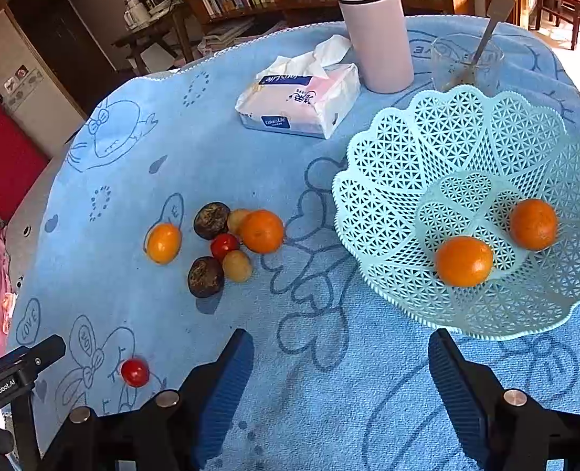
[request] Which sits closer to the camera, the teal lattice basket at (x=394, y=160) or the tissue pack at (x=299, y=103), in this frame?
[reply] the teal lattice basket
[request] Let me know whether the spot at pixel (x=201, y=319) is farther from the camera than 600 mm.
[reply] no
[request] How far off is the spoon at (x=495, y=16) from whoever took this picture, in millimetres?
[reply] ~221 mm
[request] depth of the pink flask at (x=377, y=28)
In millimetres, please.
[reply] ~273 mm
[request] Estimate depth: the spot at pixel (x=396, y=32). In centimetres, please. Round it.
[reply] ~28 cm
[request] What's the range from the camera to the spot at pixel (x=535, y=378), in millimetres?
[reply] ~152 mm
